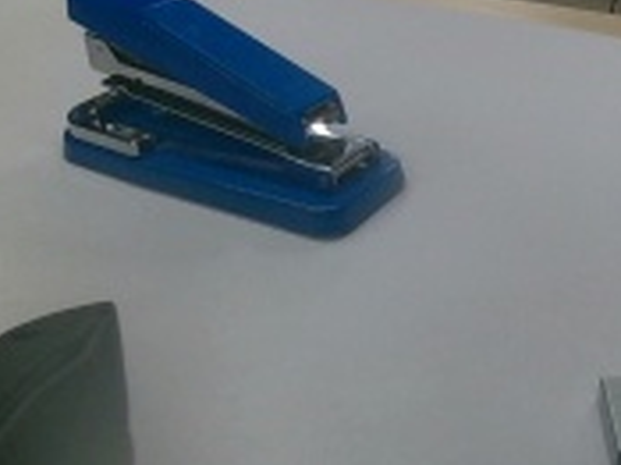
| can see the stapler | yes |
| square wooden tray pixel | no square wooden tray in this image |
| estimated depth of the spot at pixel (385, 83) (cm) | 36.0 |
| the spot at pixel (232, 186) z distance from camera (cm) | 27.0 |
